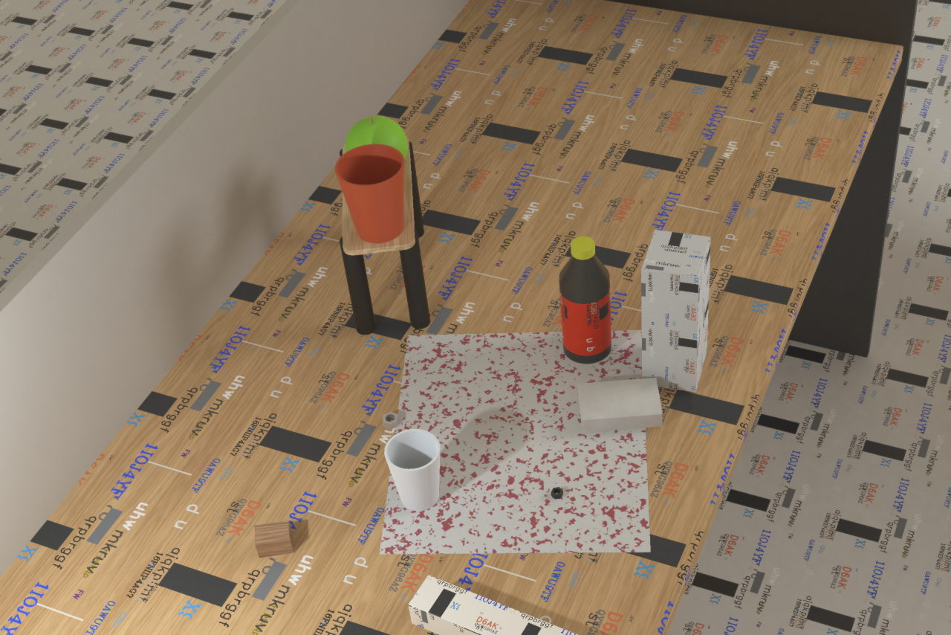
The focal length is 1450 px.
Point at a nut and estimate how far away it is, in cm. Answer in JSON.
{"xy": [390, 417], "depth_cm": 184.8}
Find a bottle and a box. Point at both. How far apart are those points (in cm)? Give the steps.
Bottle: pixel (585, 304), depth ≈ 182.4 cm
Box: pixel (620, 404), depth ≈ 180.4 cm
Difference across the image ≈ 13.1 cm
Depth difference = 182.4 - 180.4 = 2.0 cm
Distance = √(difference across the image² + depth difference²) = √(13.1² + 2.0²) = 13.3 cm
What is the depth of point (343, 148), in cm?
202.5
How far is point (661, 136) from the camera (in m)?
2.248
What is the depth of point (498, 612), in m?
1.575
